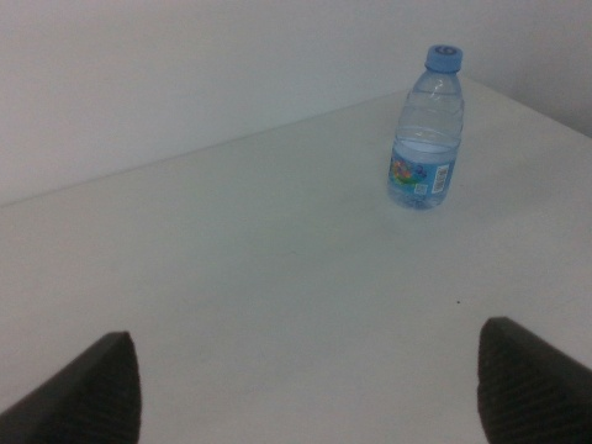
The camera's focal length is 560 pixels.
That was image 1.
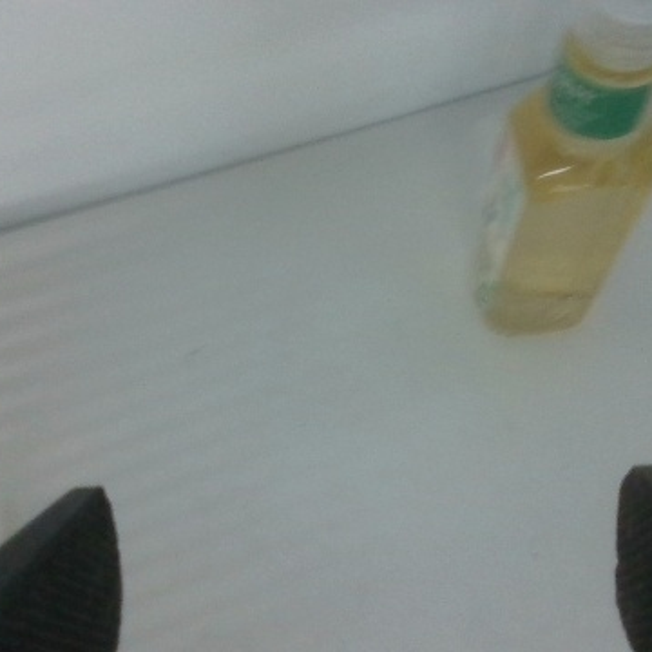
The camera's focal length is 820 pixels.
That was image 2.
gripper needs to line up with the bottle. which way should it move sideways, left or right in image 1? Right.
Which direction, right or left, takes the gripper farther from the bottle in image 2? Left.
